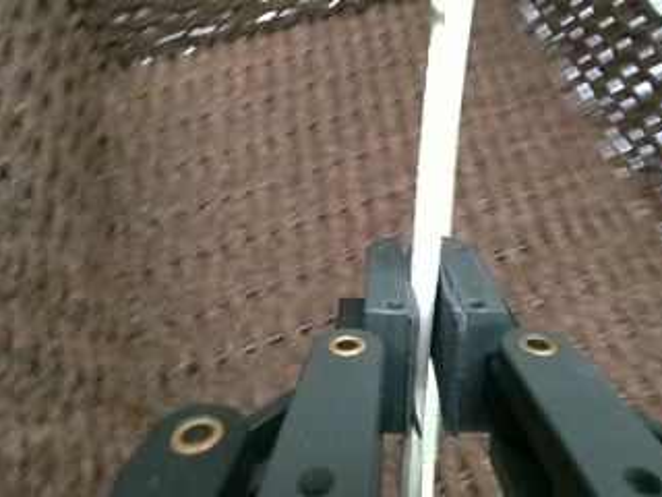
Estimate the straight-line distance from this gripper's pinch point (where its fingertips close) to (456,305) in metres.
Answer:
0.034

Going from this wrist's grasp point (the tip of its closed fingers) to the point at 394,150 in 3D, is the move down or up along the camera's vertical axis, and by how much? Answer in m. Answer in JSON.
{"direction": "up", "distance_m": 0.059}

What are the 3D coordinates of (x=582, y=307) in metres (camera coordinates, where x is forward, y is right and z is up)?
(0.194, 0.114, -0.027)

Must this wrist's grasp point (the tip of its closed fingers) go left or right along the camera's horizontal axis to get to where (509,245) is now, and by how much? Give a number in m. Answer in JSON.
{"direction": "right", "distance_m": 0.066}

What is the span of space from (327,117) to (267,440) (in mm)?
205

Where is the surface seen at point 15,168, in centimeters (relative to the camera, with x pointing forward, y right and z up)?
(14.5, -9.6, 2.4)

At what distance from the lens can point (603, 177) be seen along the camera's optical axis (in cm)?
22.2

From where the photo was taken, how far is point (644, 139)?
0.698ft

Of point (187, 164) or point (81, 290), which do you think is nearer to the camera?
point (81, 290)

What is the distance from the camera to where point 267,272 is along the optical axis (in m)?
0.211

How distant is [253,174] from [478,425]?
0.182 metres

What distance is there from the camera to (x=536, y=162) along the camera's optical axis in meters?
0.227

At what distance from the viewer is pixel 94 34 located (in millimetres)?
248

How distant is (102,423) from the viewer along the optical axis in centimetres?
15.3

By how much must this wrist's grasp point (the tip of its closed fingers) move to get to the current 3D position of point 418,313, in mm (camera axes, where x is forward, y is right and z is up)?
(-24, -2, -5)

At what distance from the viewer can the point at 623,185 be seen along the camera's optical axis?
21.9 centimetres

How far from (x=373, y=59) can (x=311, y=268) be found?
0.133m

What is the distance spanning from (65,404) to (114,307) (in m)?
0.062

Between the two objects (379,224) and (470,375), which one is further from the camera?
(379,224)

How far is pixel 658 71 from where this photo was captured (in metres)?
0.196

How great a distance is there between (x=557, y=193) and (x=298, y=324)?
0.474ft

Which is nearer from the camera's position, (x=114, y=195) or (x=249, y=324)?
(x=249, y=324)

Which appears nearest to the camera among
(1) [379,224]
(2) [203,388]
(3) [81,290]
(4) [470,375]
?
(4) [470,375]

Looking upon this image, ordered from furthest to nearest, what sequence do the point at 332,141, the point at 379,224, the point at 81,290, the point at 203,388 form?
the point at 332,141 → the point at 379,224 → the point at 203,388 → the point at 81,290

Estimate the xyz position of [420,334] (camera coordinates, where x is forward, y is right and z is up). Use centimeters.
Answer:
(8.8, 1.8, -1.7)

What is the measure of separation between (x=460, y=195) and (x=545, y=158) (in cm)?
5.3

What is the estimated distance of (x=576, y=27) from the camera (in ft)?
0.774
